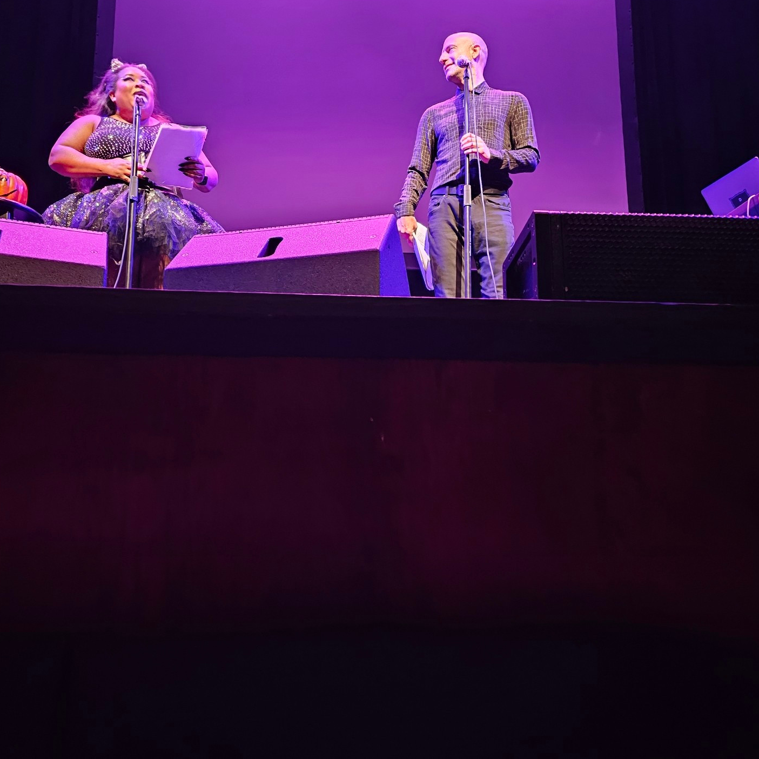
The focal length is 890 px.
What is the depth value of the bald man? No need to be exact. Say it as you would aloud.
Four hundred sixteen centimetres.
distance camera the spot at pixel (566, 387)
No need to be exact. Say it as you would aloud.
One hundred ninety-six centimetres.
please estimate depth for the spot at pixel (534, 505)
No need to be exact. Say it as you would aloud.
One hundred ninety-three centimetres.
